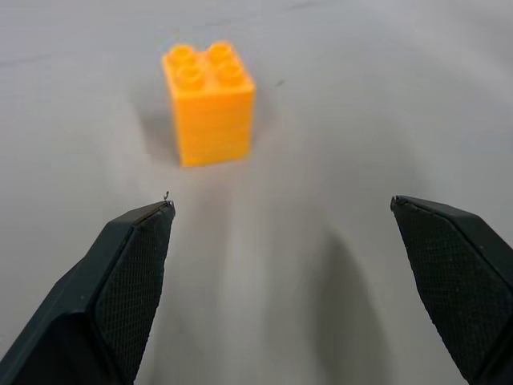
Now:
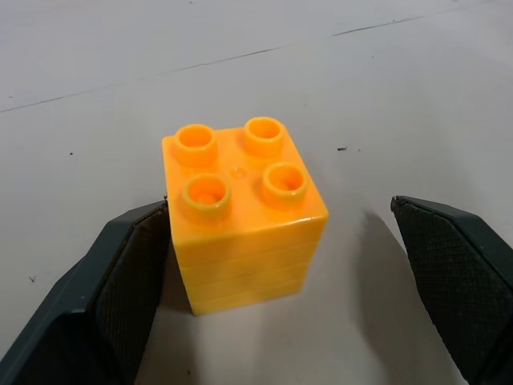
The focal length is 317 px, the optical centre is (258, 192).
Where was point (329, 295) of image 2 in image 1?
[272, 168]
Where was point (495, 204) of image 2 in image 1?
[387, 122]
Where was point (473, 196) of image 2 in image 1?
[373, 117]
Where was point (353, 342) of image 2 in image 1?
[286, 190]
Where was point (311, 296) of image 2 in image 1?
[261, 169]
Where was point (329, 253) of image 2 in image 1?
[274, 147]
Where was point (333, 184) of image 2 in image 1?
[279, 110]
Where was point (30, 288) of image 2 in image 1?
[79, 166]
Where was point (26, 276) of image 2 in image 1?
[74, 160]
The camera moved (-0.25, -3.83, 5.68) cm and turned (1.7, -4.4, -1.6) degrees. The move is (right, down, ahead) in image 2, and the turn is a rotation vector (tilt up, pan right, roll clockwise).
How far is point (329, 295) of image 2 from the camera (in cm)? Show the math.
Same point in image 1: (272, 168)
Lens distortion: small
With the camera's turn undone = (272, 168) rotated by (-1.7, 4.4, 1.6) degrees = (297, 178)
Parallax in y = 178 − 295 = -117 px
Pixels from centre = 178 − 192 = -14 px
Depth = (focal length × move down − pixels from centre × move ahead) ÷ parallax = (317 × (-3.83) − (-14) × 5.68) ÷ (-117) = (-1214.11 − (-79.52)) ÷ (-117) = -1134.59 ÷ (-117) = 9.7 cm
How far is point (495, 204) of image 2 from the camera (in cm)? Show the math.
Same point in image 1: (387, 122)
Lens distortion: small
With the camera's turn undone = (387, 122) rotated by (-1.7, 4.4, 1.6) degrees = (417, 134)
Parallax in x = 417 − 495 = -78 px
Pixels from centre = 417 − 258 = 159 px
Depth = (focal length × move right − pixels from centre × move ahead) ÷ parallax = (317 × (-0.25) − 159 × 5.68) ÷ (-78) = (-79.25 − 903.12) ÷ (-78) = -982.37 ÷ (-78) = 12.6 cm
